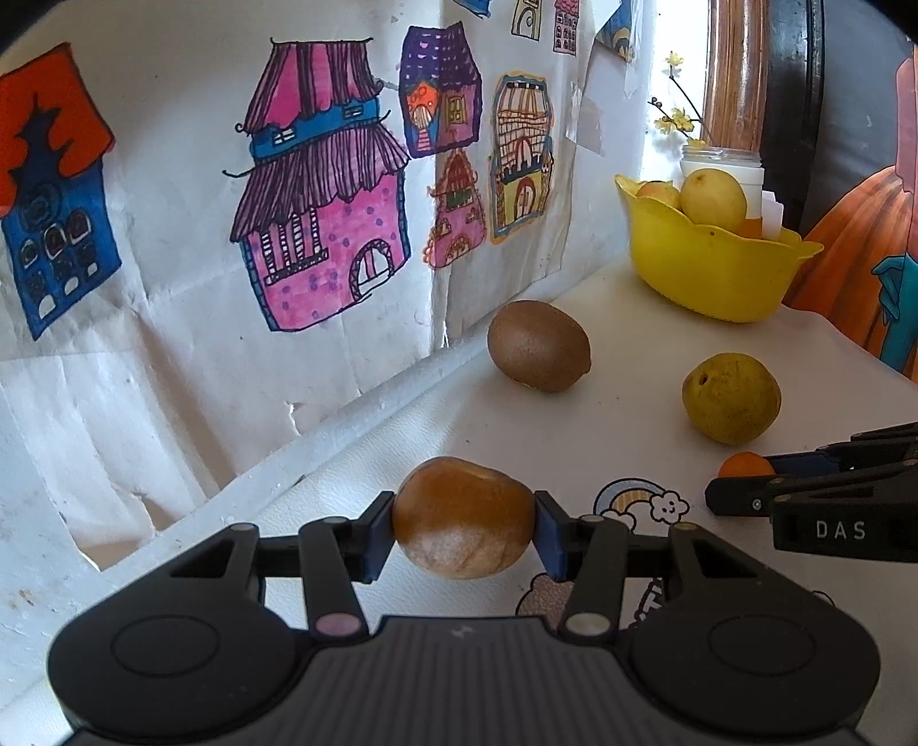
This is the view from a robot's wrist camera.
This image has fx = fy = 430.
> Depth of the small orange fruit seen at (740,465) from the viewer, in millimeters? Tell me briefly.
181 mm, roughly.
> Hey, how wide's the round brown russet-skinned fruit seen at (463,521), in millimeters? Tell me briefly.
Around 45 mm, I'd say.
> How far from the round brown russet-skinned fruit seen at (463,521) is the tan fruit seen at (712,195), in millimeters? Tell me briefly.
Roughly 300 mm.
